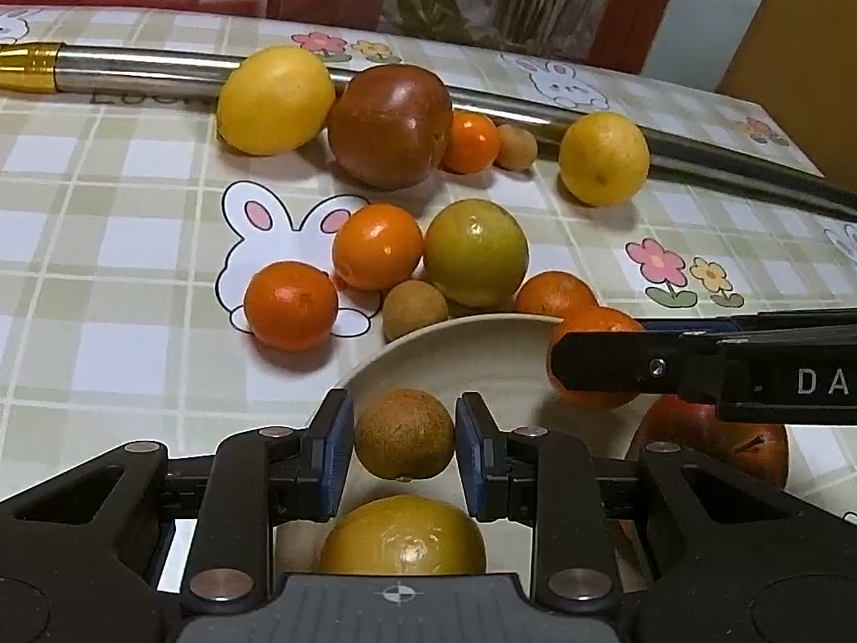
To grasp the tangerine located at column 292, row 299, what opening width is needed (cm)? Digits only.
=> 3.4
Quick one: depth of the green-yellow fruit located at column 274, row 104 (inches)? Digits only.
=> 10.9
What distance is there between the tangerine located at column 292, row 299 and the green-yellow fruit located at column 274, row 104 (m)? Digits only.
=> 0.112
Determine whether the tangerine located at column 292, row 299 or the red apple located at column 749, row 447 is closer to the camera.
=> red apple
